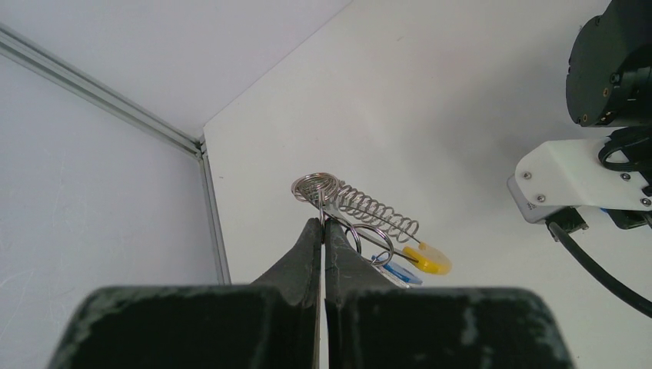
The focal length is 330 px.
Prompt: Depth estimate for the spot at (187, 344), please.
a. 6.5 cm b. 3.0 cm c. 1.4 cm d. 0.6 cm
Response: b. 3.0 cm

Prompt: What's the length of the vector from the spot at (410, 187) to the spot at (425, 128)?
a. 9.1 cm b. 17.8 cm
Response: a. 9.1 cm

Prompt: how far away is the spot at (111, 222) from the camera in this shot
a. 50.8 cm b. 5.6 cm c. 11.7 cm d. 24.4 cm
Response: a. 50.8 cm

